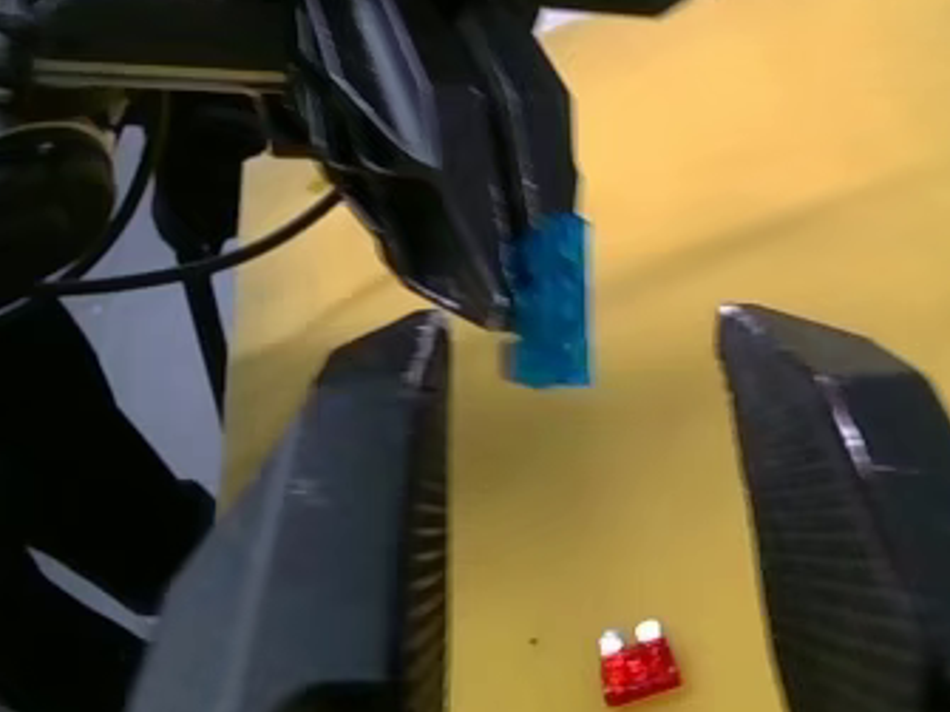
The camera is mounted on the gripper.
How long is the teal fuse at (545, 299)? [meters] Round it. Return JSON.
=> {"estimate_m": 0.02}
